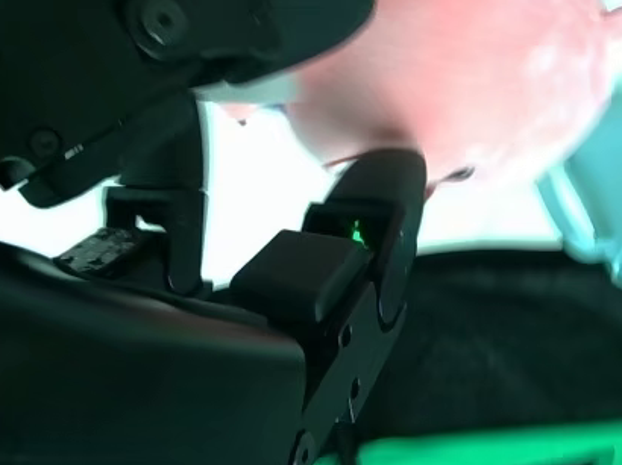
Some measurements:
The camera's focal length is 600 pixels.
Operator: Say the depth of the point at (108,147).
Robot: 0.085 m.
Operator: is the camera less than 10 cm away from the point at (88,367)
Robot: Yes.
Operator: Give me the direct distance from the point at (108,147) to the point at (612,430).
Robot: 0.838 m.
